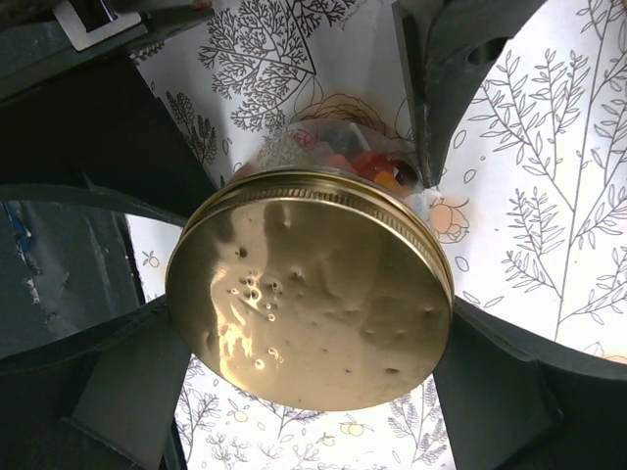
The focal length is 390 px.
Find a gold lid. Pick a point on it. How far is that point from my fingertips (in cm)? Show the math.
Where the fingertips would meet: at (310, 288), depth ~ 14.9 cm
Gold lid: at (310, 286), depth ~ 10.4 cm
Ahead = object depth - fingertip depth = 10.4 - 14.9 = -4.5 cm
Right of the fingertips ~ 0.0 cm
Down from the fingertips ~ -0.6 cm
Distance = sqrt(ahead**2 + right**2 + down**2) = sqrt((-4.5)**2 + 0.0**2 + (-0.6)**2) = 4.5 cm
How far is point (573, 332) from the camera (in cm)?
17.5
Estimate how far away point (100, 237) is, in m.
0.20
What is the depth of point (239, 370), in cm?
12.4
